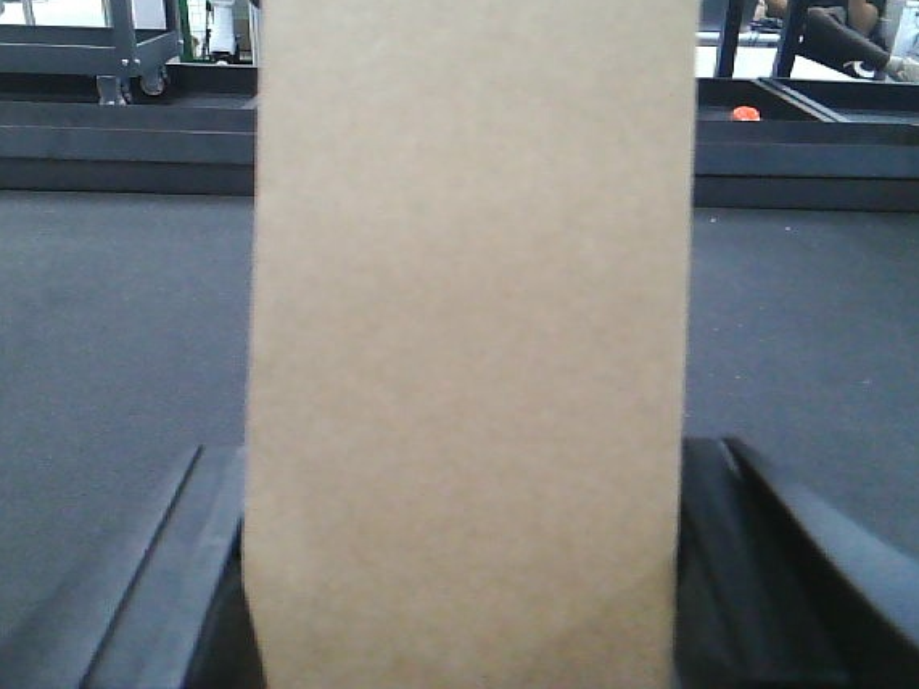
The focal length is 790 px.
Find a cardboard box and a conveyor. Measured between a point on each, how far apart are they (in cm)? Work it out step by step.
Cardboard box: at (475, 239), depth ≈ 9.0 cm
Conveyor: at (82, 335), depth ≈ 66.8 cm
Gap across the image ≈ 31.3 cm
Depth gap = 66.8 − 9.0 = 57.8 cm
Straight-line distance = √(gap across the image² + depth gap²) = √(31.3² + 57.8²) = 65.7 cm
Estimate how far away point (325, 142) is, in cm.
9.1
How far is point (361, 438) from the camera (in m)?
0.09
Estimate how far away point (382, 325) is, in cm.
9.1
